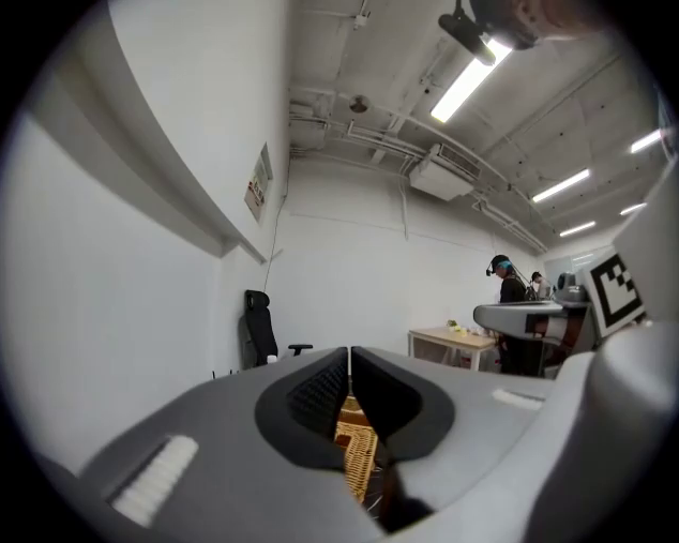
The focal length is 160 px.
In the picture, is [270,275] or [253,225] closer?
[253,225]

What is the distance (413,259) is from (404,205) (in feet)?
2.713

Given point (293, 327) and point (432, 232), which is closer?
point (293, 327)

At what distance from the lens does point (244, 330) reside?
117.1cm

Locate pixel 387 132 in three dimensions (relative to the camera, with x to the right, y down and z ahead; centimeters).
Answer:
(58.4, -172.7, 157.5)

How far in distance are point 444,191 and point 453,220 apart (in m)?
0.657

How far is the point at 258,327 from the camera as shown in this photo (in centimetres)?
113.2

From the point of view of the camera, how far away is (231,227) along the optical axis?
0.806m

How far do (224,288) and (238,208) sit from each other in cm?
51.6

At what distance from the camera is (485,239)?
2631 millimetres

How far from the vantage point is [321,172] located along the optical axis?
1.992 metres

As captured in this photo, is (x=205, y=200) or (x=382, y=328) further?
(x=382, y=328)

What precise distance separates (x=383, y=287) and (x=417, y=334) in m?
0.698

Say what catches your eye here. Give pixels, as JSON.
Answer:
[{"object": "wicker box", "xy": [359, 453]}]

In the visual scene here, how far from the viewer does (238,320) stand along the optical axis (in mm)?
1055

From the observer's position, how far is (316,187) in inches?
76.64

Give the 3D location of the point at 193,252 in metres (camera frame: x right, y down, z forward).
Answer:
(-0.735, -0.095, 0.648)

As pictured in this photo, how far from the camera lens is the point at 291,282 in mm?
1693
